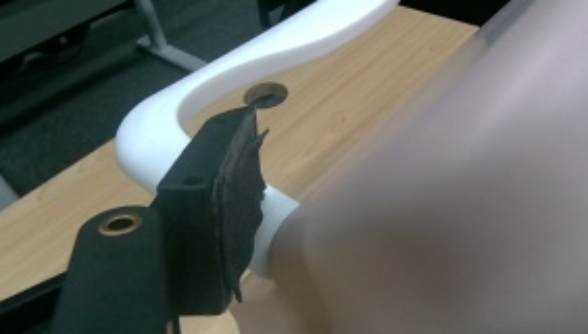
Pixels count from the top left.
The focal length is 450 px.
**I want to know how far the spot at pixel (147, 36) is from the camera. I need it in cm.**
192.0 cm

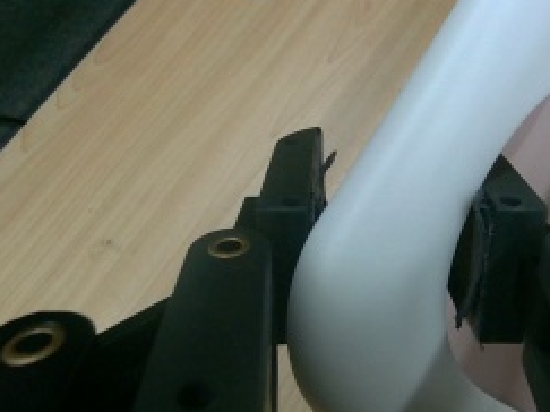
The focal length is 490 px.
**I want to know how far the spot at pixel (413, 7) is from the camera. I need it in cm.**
37.5 cm

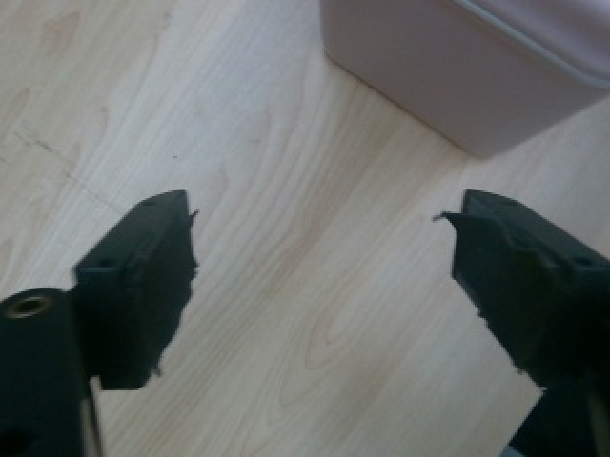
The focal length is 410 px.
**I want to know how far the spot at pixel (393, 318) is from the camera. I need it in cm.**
27.3 cm

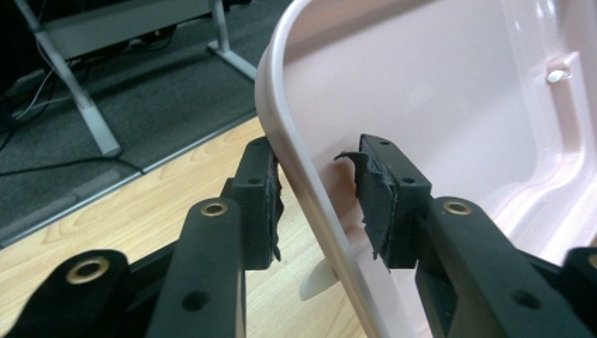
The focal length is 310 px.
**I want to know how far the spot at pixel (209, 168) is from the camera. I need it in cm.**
36.1 cm

